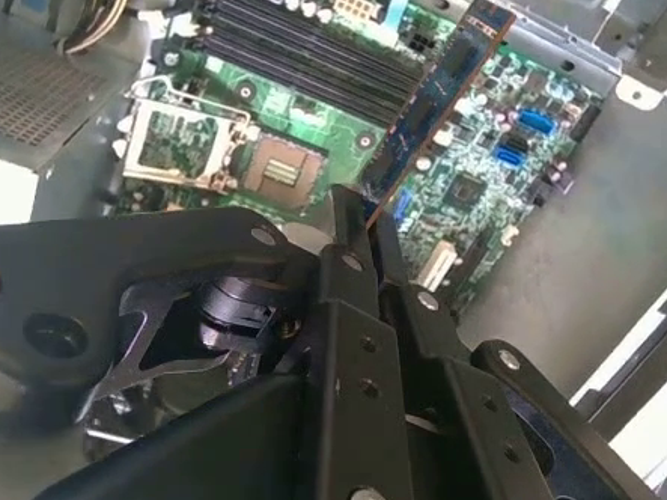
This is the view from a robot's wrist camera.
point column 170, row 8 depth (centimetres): 30.8
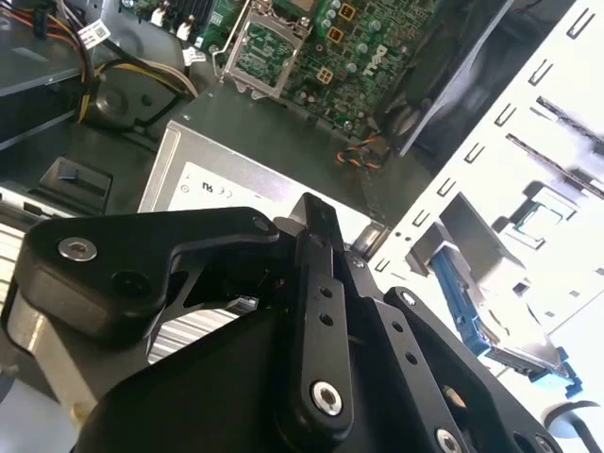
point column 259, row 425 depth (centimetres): 6.0
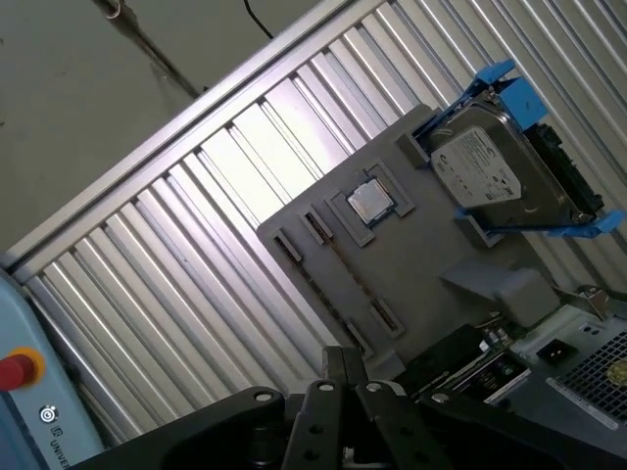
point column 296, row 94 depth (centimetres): 37.2
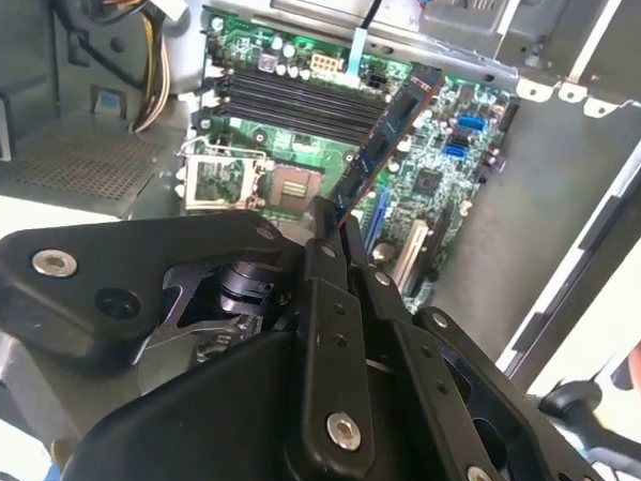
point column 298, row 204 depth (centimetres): 37.1
